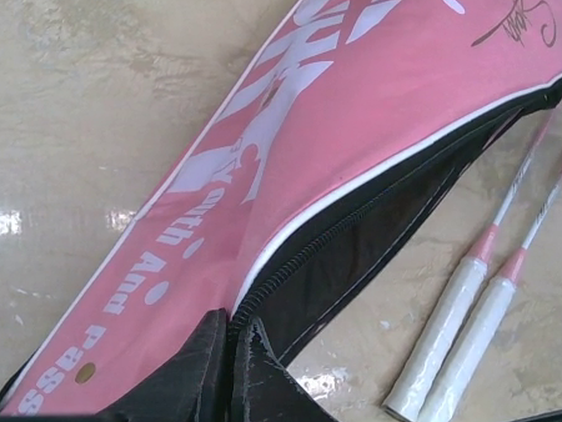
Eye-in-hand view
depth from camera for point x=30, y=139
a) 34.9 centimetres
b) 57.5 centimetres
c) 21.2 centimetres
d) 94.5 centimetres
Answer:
a
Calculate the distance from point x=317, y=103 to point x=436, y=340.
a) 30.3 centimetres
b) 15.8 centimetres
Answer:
a
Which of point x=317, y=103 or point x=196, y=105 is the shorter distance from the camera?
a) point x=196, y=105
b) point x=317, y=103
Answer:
b
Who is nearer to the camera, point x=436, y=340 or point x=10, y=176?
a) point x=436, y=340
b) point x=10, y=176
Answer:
b
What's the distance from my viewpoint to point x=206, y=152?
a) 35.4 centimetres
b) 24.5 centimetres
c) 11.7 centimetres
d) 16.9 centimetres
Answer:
a
